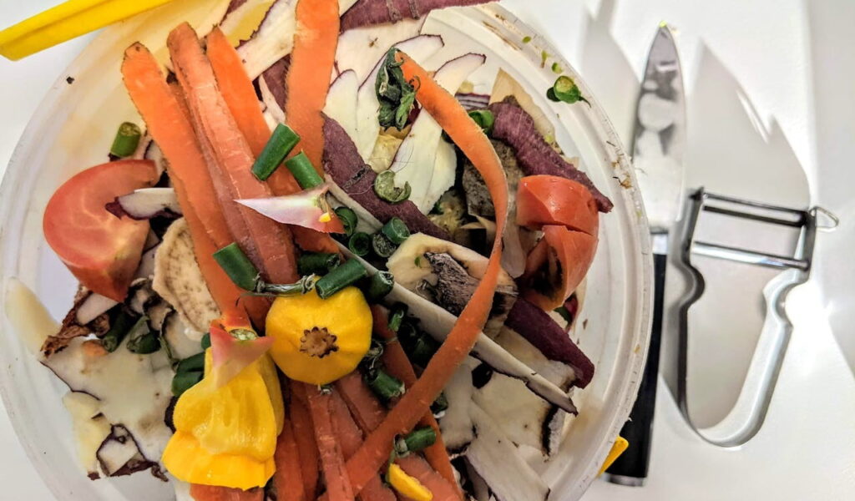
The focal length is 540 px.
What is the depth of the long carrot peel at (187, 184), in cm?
15.9
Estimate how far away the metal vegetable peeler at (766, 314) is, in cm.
24.0
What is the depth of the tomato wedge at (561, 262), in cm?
16.5
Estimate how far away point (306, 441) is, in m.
0.163
